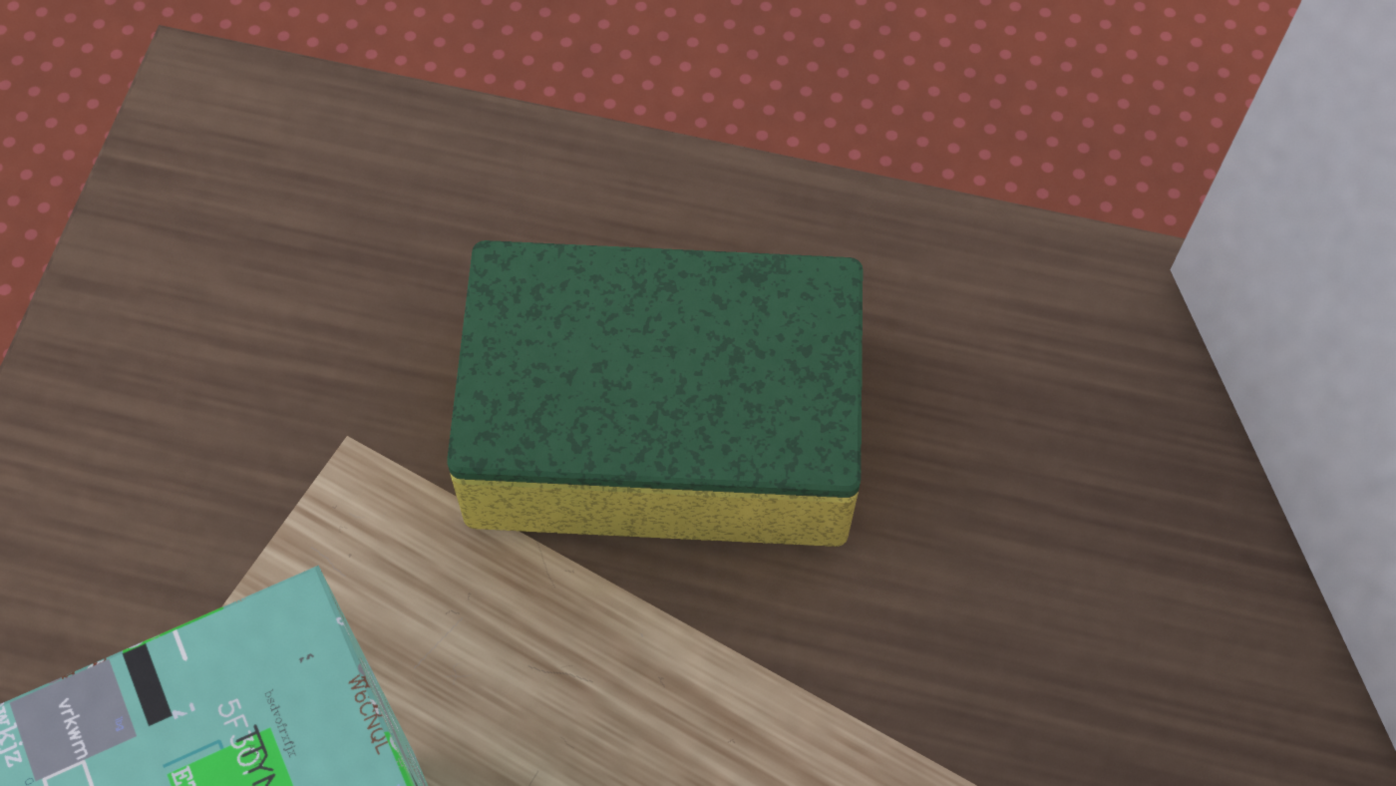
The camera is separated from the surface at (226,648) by 31 centimetres.
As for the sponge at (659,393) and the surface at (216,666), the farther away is the sponge at (659,393).
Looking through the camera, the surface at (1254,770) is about 44 centimetres away.
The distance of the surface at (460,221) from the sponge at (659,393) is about 10 centimetres.
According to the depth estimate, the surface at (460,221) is 51 centimetres from the camera.
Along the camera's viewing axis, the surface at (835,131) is 164 centimetres out.
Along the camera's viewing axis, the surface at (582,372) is 44 centimetres out.
